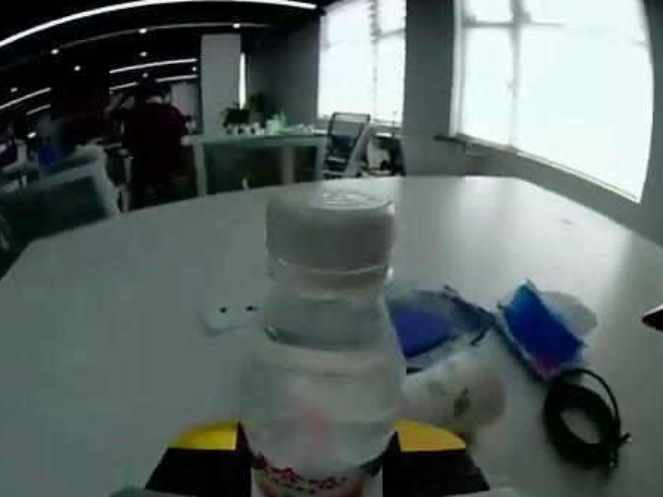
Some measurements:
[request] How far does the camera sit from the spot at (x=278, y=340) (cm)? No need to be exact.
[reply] 8
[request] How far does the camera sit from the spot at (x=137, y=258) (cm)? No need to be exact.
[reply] 50
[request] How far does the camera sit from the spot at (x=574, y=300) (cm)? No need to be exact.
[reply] 33
